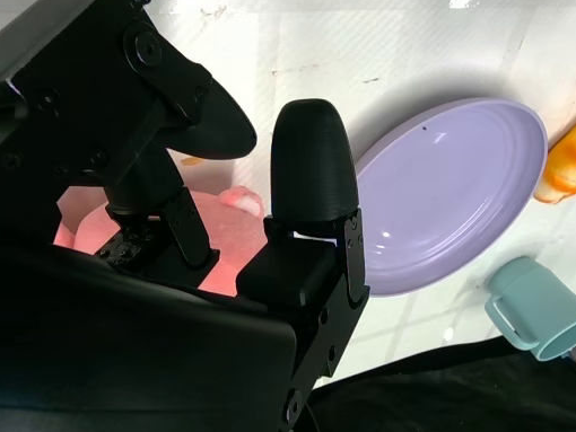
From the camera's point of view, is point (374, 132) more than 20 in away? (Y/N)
N
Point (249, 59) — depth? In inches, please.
9.3 in
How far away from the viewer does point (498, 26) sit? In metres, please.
0.277 m
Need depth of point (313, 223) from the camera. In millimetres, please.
119 mm
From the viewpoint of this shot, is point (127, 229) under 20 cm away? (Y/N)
Y
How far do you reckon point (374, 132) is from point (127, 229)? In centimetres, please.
20.7 cm
